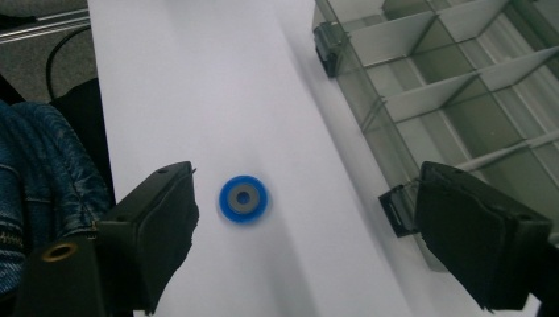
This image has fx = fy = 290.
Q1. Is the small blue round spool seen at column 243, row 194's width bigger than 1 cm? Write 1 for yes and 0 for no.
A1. 1

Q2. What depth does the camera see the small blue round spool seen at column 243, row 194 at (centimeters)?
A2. 17.5 cm

